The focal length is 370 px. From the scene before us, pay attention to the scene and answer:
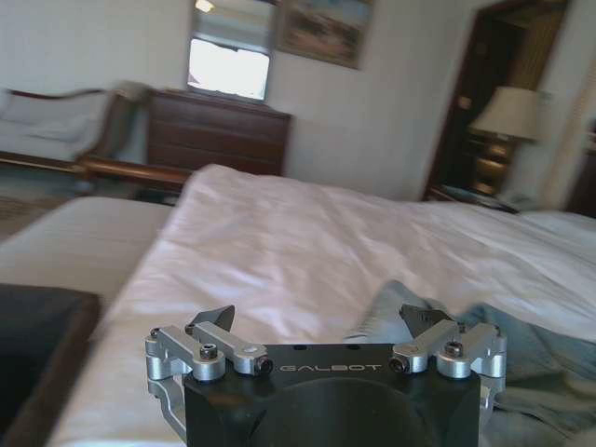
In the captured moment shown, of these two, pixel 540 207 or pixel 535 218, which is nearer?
pixel 535 218

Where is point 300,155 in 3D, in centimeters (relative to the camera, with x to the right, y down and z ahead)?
(1.4, -72.1, 363.2)

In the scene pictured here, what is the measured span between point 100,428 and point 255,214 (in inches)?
32.76

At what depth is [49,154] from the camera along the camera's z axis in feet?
8.51

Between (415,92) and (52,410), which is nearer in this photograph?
(52,410)

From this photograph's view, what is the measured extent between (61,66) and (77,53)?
17.3 cm

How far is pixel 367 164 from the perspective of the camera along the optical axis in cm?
377.1

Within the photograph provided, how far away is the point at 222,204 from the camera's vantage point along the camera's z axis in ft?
3.70

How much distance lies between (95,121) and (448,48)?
3.18 m

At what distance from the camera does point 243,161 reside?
310.1 cm

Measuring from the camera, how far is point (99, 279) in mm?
950

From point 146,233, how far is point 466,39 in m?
3.55

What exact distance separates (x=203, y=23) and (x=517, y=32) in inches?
106.10

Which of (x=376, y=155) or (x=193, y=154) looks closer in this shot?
(x=193, y=154)

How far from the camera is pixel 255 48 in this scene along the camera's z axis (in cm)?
323.4

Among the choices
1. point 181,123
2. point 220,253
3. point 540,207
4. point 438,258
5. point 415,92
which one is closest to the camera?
point 220,253

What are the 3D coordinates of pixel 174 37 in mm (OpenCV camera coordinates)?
(-1059, -1623, 3112)

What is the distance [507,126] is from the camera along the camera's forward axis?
236.7 centimetres

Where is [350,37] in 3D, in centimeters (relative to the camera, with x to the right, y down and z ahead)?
(47.3, -174.1, 334.4)

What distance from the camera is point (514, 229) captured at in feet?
4.53

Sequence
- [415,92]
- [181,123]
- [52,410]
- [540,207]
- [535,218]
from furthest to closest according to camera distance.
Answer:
[415,92]
[181,123]
[540,207]
[535,218]
[52,410]

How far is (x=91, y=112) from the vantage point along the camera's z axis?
2949mm

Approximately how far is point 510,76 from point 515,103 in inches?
27.38
